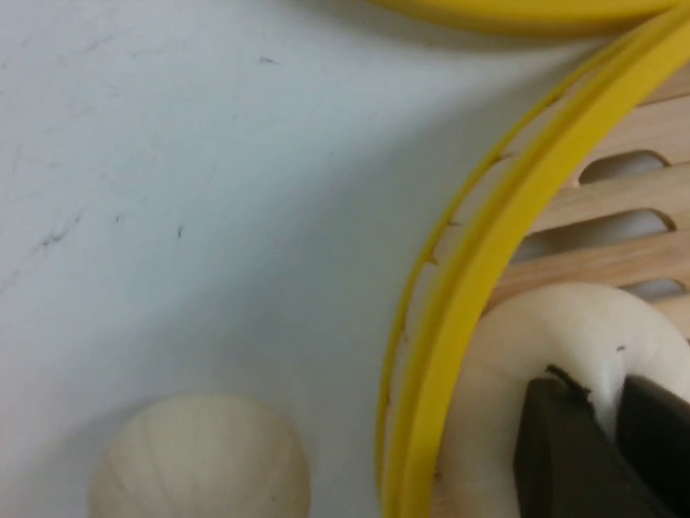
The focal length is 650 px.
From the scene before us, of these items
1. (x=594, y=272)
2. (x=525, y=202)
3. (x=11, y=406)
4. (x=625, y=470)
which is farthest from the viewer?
(x=11, y=406)

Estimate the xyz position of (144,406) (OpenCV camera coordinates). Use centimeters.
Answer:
(-5.5, 4.0, 17.5)

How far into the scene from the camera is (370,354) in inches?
6.84

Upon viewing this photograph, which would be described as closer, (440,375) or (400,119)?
(440,375)

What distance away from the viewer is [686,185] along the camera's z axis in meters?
0.152

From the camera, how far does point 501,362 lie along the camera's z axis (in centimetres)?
11.8

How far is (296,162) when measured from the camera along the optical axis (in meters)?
0.171

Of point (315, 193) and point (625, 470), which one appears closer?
point (625, 470)

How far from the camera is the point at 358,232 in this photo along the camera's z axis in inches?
6.77

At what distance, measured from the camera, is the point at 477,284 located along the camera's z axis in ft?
0.366

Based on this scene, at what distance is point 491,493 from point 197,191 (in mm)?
105

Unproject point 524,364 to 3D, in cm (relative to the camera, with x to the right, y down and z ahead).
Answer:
(3.2, 1.9, 11.6)

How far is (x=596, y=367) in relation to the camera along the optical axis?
111 millimetres

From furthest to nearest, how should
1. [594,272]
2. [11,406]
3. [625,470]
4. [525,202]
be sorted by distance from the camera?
[11,406], [594,272], [525,202], [625,470]

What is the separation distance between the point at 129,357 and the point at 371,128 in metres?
0.089

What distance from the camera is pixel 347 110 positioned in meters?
0.170

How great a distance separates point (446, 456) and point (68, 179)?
0.120 m

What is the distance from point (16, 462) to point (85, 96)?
3.99 inches

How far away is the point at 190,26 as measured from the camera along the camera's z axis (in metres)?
0.169

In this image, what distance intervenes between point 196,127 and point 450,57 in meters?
0.068

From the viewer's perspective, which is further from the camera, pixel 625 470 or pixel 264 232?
pixel 264 232

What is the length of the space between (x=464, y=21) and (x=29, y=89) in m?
0.113

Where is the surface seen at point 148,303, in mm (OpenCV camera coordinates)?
(-53, 12, 174)
